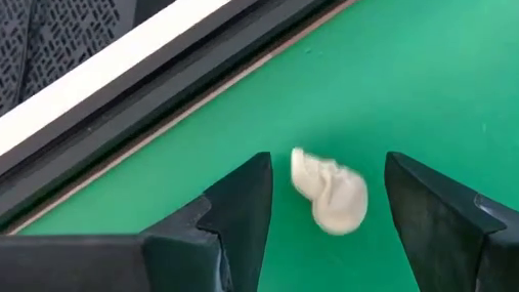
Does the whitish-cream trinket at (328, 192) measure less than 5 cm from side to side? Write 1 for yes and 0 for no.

1

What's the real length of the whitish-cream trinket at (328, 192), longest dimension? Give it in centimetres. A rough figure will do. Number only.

3

